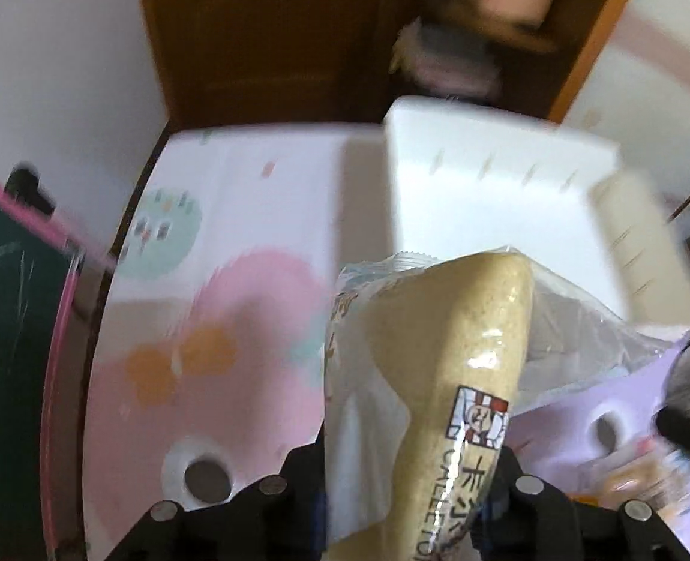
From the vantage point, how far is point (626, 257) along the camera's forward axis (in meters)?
0.35

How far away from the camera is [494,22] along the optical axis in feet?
2.18

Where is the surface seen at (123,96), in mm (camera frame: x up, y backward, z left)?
(654, -998, 784)

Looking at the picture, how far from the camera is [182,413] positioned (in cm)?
27.7

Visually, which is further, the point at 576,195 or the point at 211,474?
the point at 576,195

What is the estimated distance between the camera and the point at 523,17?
65.3cm

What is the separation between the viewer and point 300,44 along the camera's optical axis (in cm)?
118.8

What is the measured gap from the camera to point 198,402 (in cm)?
28.2

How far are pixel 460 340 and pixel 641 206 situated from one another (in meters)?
0.43

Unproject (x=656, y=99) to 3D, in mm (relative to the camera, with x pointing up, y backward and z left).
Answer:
(514, -618, -775)

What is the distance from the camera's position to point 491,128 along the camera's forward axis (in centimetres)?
35.6

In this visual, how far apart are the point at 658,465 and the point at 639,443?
1.89 inches

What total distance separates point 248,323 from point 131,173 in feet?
3.91

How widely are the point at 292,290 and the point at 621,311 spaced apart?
0.36 metres

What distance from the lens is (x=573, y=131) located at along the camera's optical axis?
78.1 centimetres

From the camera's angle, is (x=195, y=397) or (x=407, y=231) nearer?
(x=195, y=397)

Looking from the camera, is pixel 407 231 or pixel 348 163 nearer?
pixel 407 231

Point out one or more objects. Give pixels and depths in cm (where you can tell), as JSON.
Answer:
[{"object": "clear wrapper", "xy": [451, 373]}, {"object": "wooden cabinet", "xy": [277, 7]}, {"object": "pastel play mat", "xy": [229, 337], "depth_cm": 31.1}]
